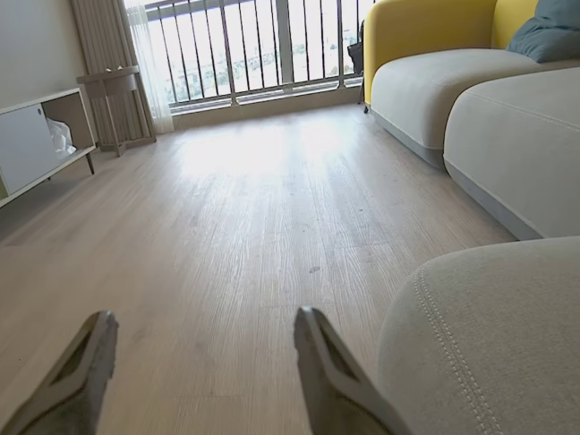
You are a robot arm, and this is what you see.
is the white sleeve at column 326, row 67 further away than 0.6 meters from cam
not in frame
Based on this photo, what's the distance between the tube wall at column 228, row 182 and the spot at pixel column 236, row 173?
tube wall not found
Where in the image do you see any seat, and how far from the camera (in metres)?
column 534, row 394, 0.32 meters
